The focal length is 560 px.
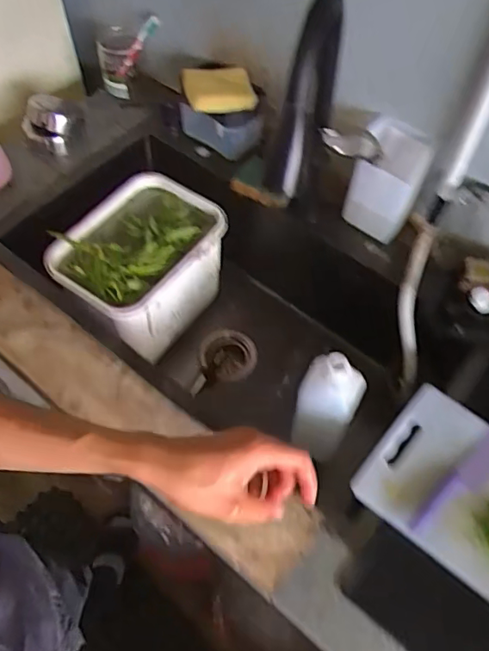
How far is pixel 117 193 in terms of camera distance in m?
0.987

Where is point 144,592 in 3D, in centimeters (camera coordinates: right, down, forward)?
(-25.1, 66.9, 140.2)

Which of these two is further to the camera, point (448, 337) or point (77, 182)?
point (77, 182)

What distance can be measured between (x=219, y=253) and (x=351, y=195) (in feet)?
0.822

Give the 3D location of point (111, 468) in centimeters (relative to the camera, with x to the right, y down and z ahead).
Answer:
(-11.5, 12.4, 48.3)

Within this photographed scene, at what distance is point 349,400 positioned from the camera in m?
0.750

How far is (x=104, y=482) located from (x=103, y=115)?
958 millimetres

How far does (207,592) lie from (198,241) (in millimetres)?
939

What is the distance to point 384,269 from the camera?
0.876 meters

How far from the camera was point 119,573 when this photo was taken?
4.531 feet

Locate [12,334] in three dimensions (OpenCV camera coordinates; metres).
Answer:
(-0.325, 0.013, 0.786)

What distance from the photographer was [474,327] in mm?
813

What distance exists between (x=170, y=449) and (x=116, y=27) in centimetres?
88.3

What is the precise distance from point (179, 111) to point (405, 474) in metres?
0.715

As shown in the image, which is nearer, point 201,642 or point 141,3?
point 141,3

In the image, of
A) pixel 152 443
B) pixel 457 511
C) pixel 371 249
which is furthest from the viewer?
pixel 371 249

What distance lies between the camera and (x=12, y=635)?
1.517 ft

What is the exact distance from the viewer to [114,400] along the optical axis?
29.55 inches

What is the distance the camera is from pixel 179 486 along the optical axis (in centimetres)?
46.7

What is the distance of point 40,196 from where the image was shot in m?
0.987

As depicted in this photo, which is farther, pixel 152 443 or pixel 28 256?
pixel 28 256

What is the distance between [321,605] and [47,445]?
367 millimetres

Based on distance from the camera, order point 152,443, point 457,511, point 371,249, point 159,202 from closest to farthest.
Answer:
point 152,443, point 457,511, point 371,249, point 159,202
